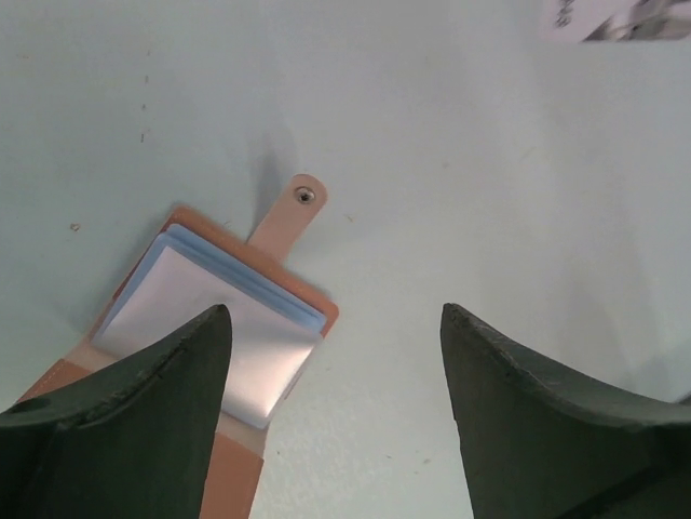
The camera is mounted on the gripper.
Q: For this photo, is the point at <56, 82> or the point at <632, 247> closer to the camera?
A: The point at <56, 82>
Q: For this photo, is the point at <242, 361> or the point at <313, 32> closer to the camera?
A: The point at <242, 361>
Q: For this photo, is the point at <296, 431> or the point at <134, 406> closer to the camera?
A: The point at <134, 406>
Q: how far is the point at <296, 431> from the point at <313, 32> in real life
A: ~23.1 centimeters
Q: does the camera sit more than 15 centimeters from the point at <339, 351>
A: Yes
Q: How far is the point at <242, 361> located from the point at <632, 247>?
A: ~29.5 centimeters
